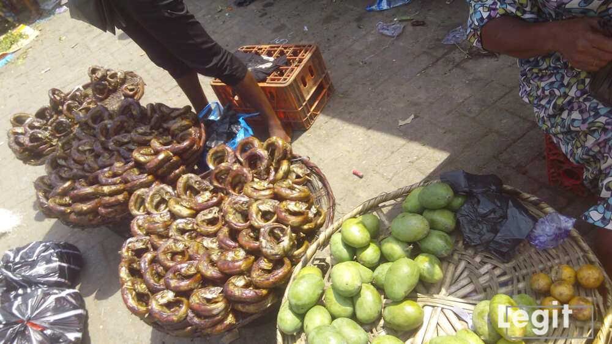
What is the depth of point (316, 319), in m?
2.21
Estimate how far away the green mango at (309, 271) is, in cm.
239.8
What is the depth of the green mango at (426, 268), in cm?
227.7
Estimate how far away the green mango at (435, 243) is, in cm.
234.8
